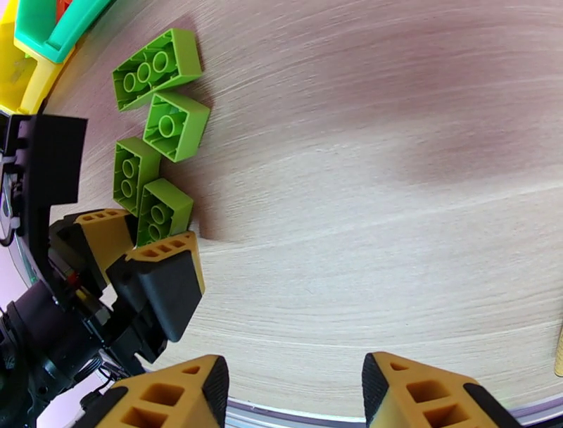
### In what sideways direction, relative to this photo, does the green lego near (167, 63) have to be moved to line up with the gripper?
right

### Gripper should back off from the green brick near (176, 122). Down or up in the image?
down

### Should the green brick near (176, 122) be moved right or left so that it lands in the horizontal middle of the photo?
right

